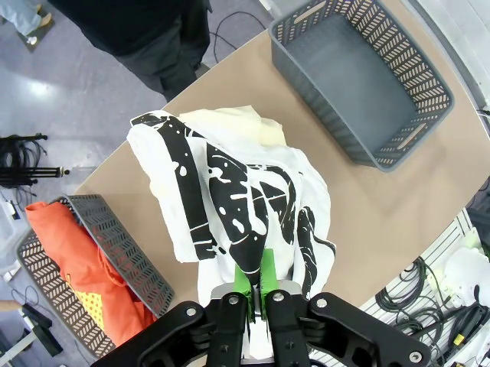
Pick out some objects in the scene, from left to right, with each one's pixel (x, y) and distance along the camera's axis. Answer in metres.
gray plastic basket: [92, 212], 0.466 m
orange shirt: [104, 294], 0.420 m
gray plastic basket: [360, 72], 0.502 m
black cable: [387, 303], 0.672 m
black cable: [413, 326], 0.665 m
black cable: [436, 314], 0.671 m

